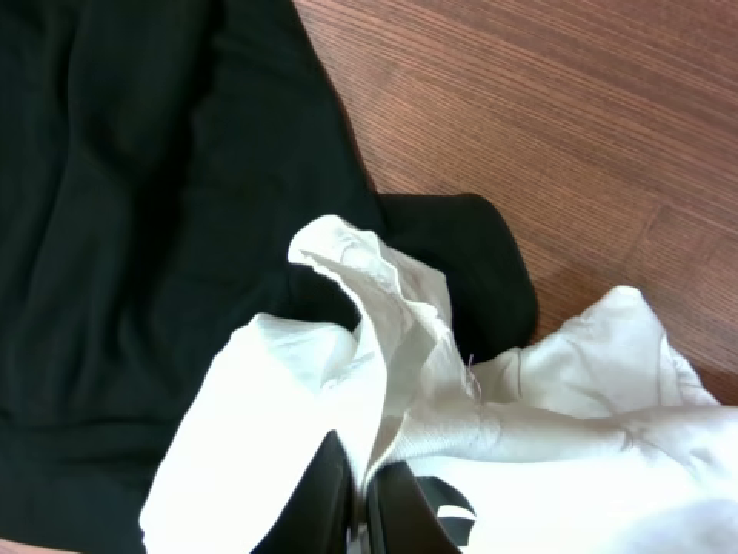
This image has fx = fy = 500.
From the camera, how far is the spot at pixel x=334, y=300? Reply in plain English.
About 279 mm.
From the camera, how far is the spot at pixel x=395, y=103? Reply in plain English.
About 272 mm.
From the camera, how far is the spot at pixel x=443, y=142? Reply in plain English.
About 273 mm.
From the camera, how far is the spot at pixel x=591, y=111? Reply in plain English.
About 268 mm.
